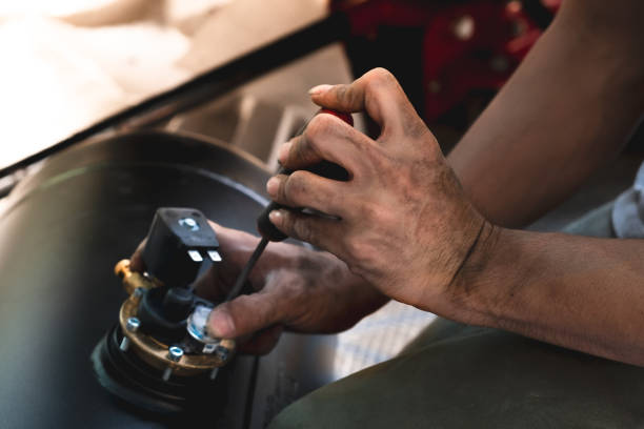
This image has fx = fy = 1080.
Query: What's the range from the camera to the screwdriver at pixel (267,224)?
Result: 72.8 centimetres.
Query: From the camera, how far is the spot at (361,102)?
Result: 68.4 centimetres.
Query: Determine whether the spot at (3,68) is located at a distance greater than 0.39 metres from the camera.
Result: Yes.
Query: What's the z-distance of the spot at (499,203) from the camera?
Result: 96.1 centimetres.
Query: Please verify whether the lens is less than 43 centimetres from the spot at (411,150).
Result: No.
